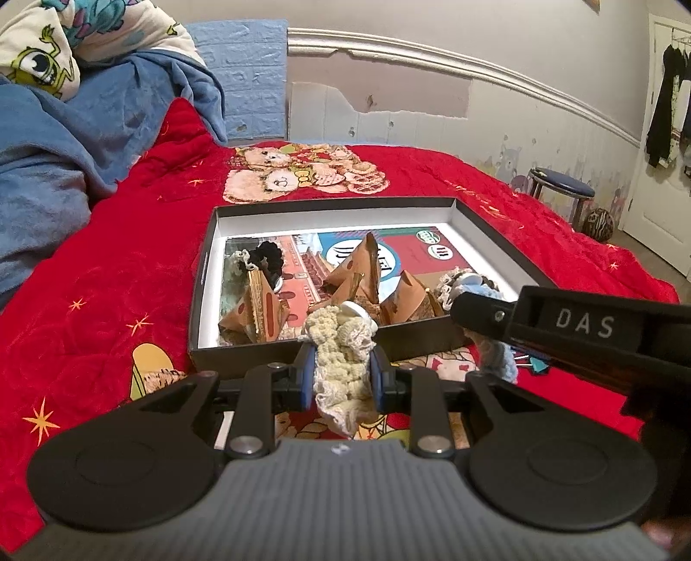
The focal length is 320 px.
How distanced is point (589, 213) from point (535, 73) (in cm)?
118.2

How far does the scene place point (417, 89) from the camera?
1021 mm

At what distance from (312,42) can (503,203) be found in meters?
0.780

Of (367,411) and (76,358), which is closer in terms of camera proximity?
(367,411)

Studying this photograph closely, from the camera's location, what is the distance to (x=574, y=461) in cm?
4.4

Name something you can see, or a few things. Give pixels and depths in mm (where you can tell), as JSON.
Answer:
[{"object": "cream crocheted scrunchie", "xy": [343, 353], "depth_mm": 146}, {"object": "black scrunchie", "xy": [267, 254]}, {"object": "black shallow box", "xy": [203, 276], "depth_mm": 264}]

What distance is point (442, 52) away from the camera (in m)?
0.958

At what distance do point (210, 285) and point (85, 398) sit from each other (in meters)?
0.154

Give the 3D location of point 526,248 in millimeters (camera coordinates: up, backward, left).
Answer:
(36, -393, -257)

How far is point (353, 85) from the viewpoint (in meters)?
0.955

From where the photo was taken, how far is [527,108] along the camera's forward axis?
46.61 inches

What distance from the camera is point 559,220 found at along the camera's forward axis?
546mm

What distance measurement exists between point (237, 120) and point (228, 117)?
3.0cm

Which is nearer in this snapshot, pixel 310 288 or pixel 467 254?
pixel 310 288

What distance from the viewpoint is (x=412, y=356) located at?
24.0 centimetres

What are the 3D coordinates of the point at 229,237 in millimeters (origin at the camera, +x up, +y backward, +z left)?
(43, -359, 131)

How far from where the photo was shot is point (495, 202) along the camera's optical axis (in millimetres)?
555

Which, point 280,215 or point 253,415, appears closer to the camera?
point 253,415
